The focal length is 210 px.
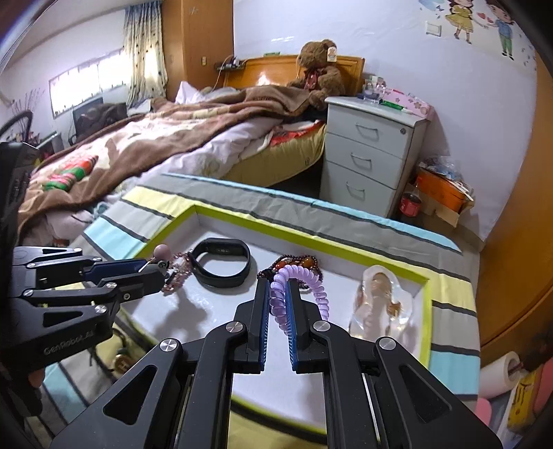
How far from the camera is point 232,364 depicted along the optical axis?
0.211 feet

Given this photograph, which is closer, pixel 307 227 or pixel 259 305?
pixel 259 305

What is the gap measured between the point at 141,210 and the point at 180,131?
2.346 ft

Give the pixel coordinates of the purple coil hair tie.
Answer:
[297, 276]

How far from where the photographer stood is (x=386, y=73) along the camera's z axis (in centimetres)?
84.0

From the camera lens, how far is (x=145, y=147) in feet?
2.024

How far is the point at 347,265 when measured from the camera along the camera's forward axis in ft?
0.651

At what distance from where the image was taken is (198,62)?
145.8 centimetres

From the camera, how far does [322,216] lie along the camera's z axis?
0.278m

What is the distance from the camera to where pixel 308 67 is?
86.9 centimetres

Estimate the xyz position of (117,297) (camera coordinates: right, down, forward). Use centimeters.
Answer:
(-9.6, 4.0, 10.0)

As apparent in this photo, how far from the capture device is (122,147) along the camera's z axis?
2.330 ft

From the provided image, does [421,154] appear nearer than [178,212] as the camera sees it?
No

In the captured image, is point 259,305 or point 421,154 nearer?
point 259,305

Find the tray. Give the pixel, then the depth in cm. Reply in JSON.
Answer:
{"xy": [304, 238], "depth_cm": 20.6}

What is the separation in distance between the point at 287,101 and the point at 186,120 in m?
0.583

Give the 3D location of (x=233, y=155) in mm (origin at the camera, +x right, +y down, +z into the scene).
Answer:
(-138, -253, 667)

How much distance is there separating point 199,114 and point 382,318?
122.9cm

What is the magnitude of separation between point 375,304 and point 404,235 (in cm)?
15.2
